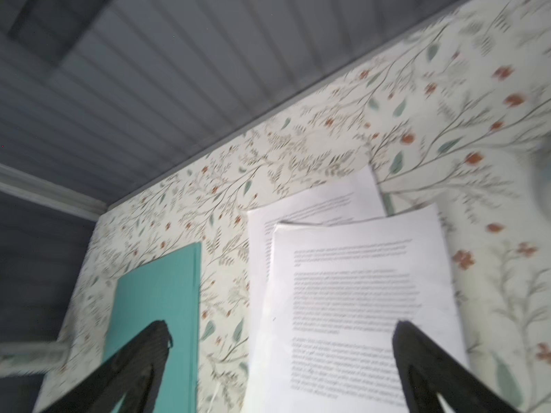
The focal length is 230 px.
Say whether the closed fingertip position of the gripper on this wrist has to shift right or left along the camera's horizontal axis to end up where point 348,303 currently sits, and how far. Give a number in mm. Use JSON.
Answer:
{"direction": "right", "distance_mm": 82}

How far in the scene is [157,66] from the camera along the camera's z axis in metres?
0.424

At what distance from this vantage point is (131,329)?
469mm

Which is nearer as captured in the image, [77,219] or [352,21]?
[352,21]

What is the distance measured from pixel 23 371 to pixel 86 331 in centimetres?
11.3

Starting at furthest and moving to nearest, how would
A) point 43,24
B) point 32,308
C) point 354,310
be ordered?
point 32,308, point 43,24, point 354,310

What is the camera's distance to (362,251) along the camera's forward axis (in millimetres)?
277

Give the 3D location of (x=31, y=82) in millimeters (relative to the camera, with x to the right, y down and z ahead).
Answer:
(-457, -218, 442)

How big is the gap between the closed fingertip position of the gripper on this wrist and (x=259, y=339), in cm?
24.4

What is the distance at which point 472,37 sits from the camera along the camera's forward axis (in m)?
0.293

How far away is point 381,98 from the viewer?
1.114 ft

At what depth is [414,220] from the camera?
25.7cm

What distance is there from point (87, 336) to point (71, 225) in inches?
14.67

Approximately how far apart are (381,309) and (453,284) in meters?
0.072

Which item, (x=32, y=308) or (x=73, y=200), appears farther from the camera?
(x=73, y=200)

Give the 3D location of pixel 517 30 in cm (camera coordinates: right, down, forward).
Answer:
(29.0, -19.8, 26.5)

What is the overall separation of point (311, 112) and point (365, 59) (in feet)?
0.394

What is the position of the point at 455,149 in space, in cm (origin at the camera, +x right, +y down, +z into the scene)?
(20.6, -6.1, 25.9)

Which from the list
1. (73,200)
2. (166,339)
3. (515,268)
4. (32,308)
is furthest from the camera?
(73,200)

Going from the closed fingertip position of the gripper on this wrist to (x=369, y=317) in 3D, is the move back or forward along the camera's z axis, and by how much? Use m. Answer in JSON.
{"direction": "forward", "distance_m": 0.154}

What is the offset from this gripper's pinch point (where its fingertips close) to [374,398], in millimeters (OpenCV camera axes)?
(93, 124, 128)

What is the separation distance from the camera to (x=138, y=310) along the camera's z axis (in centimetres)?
47.7

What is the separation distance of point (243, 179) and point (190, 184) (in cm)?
17.0

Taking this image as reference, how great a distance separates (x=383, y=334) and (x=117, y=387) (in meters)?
0.242

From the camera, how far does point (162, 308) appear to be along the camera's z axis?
1.436 ft

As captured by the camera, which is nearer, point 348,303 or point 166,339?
point 166,339

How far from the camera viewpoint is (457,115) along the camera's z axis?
0.270 m
